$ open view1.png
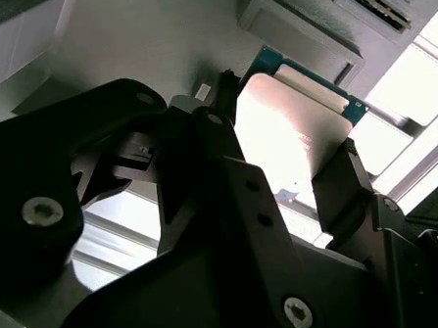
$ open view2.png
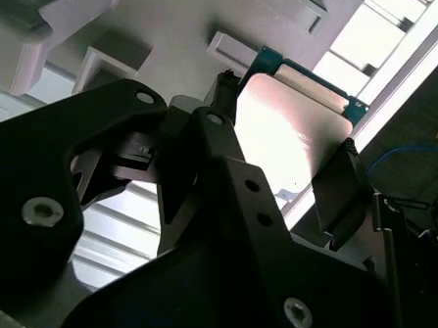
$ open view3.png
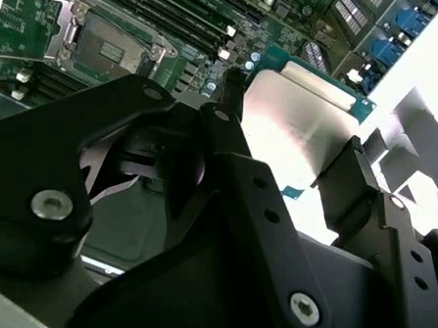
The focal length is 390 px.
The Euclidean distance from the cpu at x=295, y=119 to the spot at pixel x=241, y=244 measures 8.1 centimetres.
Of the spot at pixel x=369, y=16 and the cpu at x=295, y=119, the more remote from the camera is the spot at pixel x=369, y=16.
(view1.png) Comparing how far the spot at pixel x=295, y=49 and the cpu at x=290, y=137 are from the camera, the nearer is the cpu at x=290, y=137.
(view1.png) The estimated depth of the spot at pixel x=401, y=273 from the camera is 8.4 centimetres.
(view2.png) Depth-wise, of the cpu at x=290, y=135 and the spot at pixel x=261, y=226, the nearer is the spot at pixel x=261, y=226.
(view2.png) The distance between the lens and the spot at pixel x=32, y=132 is 8.2 centimetres.
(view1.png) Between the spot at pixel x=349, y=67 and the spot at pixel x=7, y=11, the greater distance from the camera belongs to the spot at pixel x=349, y=67.
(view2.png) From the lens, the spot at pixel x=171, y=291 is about 6.6 centimetres away.
